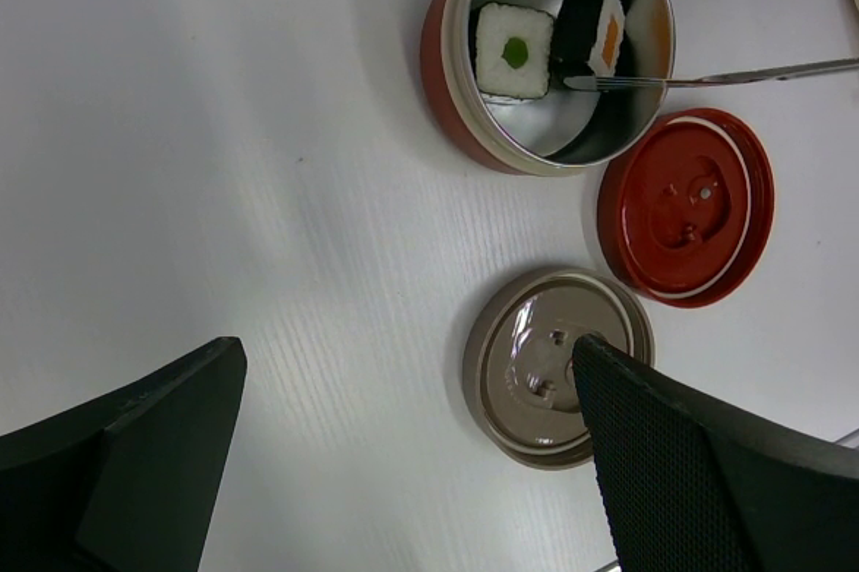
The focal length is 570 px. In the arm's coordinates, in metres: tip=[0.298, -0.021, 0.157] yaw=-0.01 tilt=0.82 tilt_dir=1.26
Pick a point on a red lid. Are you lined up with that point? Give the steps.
Red lid: pixel (687, 199)
Spot straight below the gripper: (319, 289)
Gap right in the image ~ 0.223 m
Gap up in the image ~ 0.045 m
Image right, in the arm's axes = (cos(yaw), sin(yaw)) = (cos(-0.01), sin(-0.01)) = (1.000, -0.010)
Image up, in the arm's axes = (-sin(yaw), cos(yaw)) = (0.010, 1.000)
Move = gap right * image right + gap up * image up = 0.223 * (1.000, -0.010) + 0.045 * (0.010, 1.000) = (0.223, 0.043) m
Goal = tip + move = (0.298, -0.021) + (0.223, 0.043) = (0.521, 0.022) m
Distance to move = sqrt(0.223**2 + 0.043**2) = 0.227 m
Lined up (within 0.02 m)? 0.227 >= 0.02, so no
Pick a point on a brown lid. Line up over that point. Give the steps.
Brown lid: pixel (517, 357)
Spot straight below the gripper: (319, 289)
Gap right in the image ~ 0.109 m
Gap up in the image ~ -0.043 m
Image right, in the arm's axes = (cos(yaw), sin(yaw)) = (cos(-0.01), sin(-0.01)) = (1.000, -0.010)
Image up, in the arm's axes = (-sin(yaw), cos(yaw)) = (0.010, 1.000)
Move = gap right * image right + gap up * image up = 0.109 * (1.000, -0.010) + (-0.043) * (0.010, 1.000) = (0.109, -0.044) m
Goal = tip + move = (0.298, -0.021) + (0.109, -0.044) = (0.407, -0.065) m
Distance to move = sqrt(0.109**2 + (-0.044)**2) = 0.118 m
Lined up before moving (within 0.02 m)? 0.118 >= 0.02, so no
